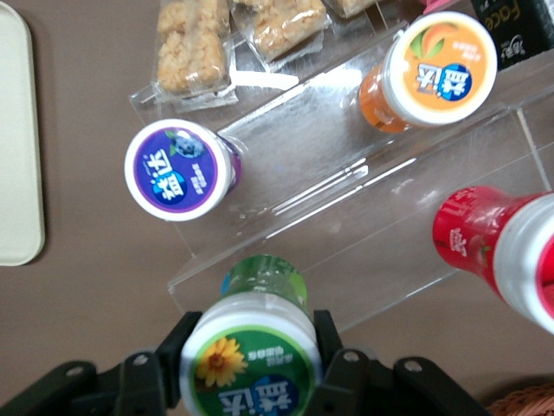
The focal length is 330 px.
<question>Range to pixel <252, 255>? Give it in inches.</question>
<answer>Roughly 8.2 inches.</answer>
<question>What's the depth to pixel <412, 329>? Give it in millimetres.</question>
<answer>Roughly 363 millimetres.</answer>
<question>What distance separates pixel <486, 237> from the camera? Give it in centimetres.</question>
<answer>Roughly 14.4 centimetres.</answer>
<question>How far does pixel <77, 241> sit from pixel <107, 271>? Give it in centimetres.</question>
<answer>Roughly 4.6 centimetres.</answer>
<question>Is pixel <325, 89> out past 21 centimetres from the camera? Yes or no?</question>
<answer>Yes.</answer>
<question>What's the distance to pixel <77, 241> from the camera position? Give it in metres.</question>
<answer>Roughly 0.362 metres.</answer>
